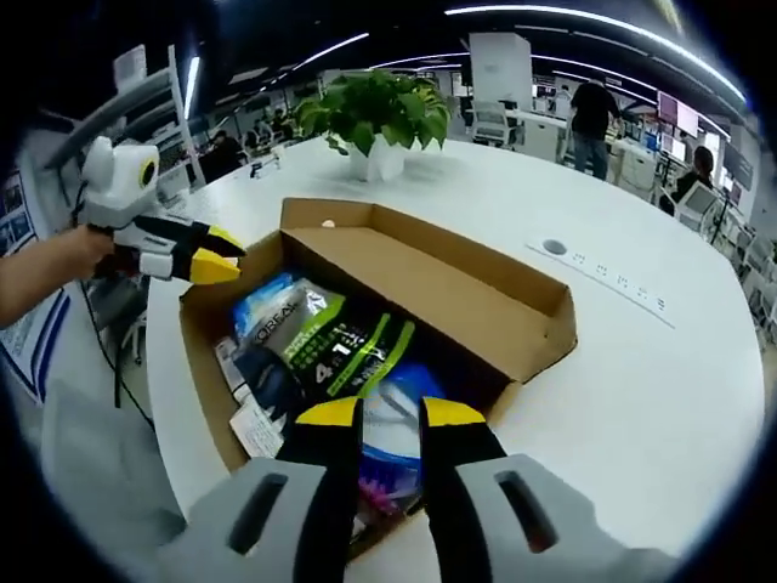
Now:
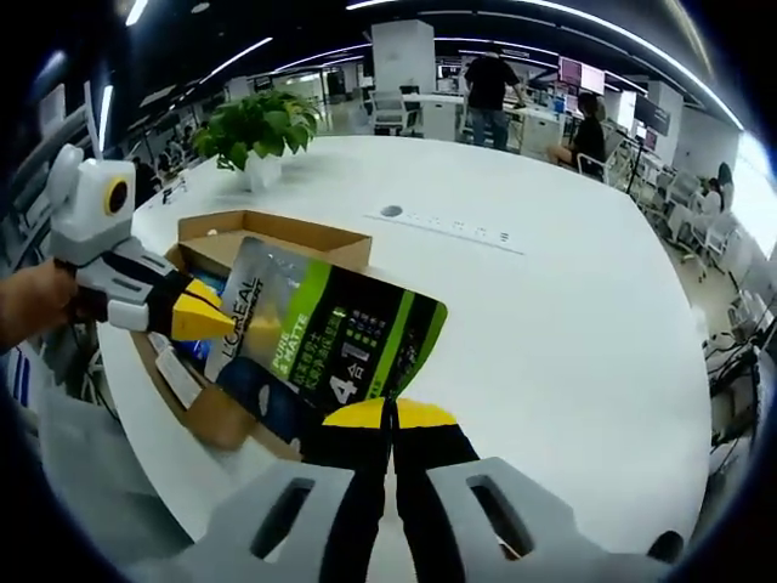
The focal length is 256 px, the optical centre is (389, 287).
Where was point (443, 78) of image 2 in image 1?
[538, 97]
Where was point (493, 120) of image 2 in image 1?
[594, 150]
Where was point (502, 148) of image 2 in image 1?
[600, 182]
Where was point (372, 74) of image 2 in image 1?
[470, 84]
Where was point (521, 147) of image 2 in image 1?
[618, 182]
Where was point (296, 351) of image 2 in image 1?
moved
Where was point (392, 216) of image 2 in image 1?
[557, 254]
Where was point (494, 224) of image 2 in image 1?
[652, 286]
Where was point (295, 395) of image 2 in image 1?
moved
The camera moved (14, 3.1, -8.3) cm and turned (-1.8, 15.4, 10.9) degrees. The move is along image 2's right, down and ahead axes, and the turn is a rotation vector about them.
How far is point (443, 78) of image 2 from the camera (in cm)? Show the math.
Same point in image 1: (538, 97)
Lens distortion: too large to triangulate
Depth by eye ≈ 392.9 cm
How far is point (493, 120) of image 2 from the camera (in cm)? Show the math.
Same point in image 1: (594, 150)
Lens distortion: too large to triangulate
Depth by eye ≈ 203.4 cm
